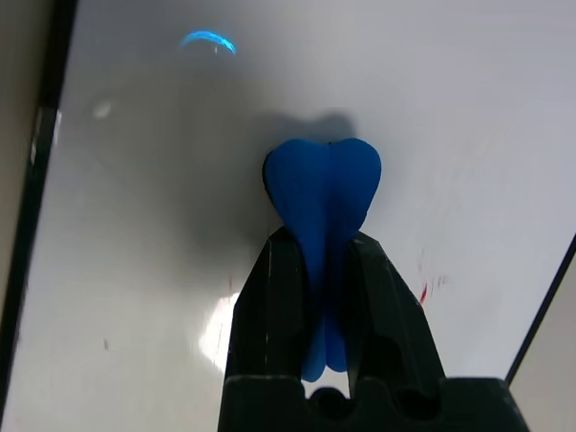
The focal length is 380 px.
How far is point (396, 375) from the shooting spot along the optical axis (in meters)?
0.073

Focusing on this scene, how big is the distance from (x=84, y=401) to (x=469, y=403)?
122 mm

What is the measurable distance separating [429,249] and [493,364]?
2.87 inches

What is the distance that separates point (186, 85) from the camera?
0.352 feet

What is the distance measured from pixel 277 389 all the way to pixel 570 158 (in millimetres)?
152

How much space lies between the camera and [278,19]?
0.108 meters

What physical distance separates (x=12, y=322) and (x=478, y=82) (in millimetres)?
169

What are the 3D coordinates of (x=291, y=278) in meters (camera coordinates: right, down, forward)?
(0.001, 0.015, 0.093)

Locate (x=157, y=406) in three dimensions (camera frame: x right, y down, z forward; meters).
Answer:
(-0.046, 0.068, 0.133)

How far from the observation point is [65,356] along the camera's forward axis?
12.0 cm

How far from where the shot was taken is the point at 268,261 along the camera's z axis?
0.323 feet

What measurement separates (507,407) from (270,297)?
0.049 m

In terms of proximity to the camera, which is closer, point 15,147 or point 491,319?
point 15,147

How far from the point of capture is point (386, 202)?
0.133 meters

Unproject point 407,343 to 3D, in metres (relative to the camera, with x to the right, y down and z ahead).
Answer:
(0.024, 0.026, 0.076)

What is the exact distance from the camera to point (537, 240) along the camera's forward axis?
15.6 centimetres

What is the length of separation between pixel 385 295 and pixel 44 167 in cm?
9.7

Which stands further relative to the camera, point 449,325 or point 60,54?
point 449,325

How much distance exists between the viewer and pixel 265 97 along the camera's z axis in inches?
4.46

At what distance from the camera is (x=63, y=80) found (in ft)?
0.326
